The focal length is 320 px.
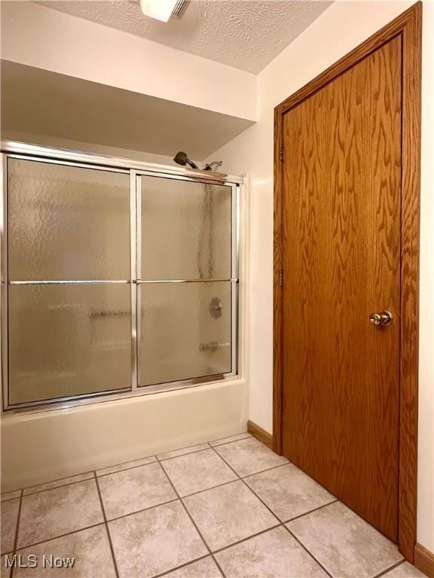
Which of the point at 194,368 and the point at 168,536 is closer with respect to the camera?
the point at 168,536

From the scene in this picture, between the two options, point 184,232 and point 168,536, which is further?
point 184,232

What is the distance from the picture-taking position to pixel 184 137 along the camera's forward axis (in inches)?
95.5

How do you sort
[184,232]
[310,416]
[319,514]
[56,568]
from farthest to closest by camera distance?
[184,232], [310,416], [319,514], [56,568]

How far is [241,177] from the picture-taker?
7.34ft

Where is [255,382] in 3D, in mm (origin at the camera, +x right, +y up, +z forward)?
(268, -647, 2189)

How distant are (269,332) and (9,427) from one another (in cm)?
152

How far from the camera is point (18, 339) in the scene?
5.49 ft

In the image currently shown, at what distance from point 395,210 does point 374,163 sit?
24 cm

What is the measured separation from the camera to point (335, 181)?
155cm

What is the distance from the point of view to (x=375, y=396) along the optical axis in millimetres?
1372

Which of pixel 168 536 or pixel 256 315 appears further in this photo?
pixel 256 315

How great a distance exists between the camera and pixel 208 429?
2109 mm

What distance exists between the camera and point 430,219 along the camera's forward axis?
1151 mm

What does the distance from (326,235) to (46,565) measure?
1.82m

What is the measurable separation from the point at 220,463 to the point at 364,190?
1.66 metres

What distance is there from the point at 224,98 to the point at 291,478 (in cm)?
231

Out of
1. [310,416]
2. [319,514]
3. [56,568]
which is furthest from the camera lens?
[310,416]

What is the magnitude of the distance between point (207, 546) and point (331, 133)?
1.93 metres

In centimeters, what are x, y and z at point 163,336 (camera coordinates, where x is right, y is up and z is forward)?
(-34, -31, 206)

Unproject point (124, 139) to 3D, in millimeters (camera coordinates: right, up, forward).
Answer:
(-714, 1158, 2455)

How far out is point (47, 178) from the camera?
5.59 feet

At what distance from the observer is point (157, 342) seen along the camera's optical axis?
2.04 metres
